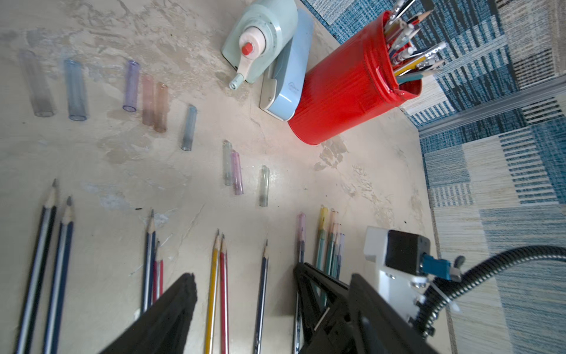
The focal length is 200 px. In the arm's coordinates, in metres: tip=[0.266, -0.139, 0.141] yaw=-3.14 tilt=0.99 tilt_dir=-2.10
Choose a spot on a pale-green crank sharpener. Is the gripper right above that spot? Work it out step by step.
Pale-green crank sharpener: at (266, 33)
Where the gripper would land: (192, 265)
Gap right in the picture ≈ 0.023 m
Gap up in the picture ≈ 0.217 m
Picture right, in the arm's axes = (cos(yaw), sin(yaw)) = (cos(-3.14), sin(-3.14)) = (-1.000, -0.002)
Picture up, in the arm's axes = (-sin(yaw), cos(yaw)) = (0.002, -1.000)
Move = gap right * picture right + gap up * picture up = 0.023 * (-1.000, -0.002) + 0.217 * (0.002, -1.000) = (-0.023, -0.217) m
Goal = tip + move = (0.266, -0.139) + (-0.023, -0.217) = (0.243, -0.356) m
Length of the move = sqrt((-0.023)^2 + (-0.217)^2) = 0.218 m
Lined up (within 0.02 m)? 0.218 >= 0.02, so no
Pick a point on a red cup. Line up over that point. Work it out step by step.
Red cup: at (345, 101)
Where the gripper would land: (192, 265)
Gap right in the picture ≈ 0.133 m
Gap up in the picture ≈ 0.175 m
Picture right, in the arm's axes = (cos(yaw), sin(yaw)) = (cos(-3.14), sin(-3.14)) = (-1.000, -0.002)
Picture up, in the arm's axes = (-sin(yaw), cos(yaw)) = (0.002, -1.000)
Move = gap right * picture right + gap up * picture up = 0.133 * (-1.000, -0.002) + 0.175 * (0.002, -1.000) = (-0.133, -0.175) m
Goal = tip + move = (0.266, -0.139) + (-0.133, -0.175) = (0.133, -0.314) m
Length of the move = sqrt((-0.133)^2 + (-0.175)^2) = 0.220 m
Already lined up (within 0.02 m)? 0.220 >= 0.02, so no
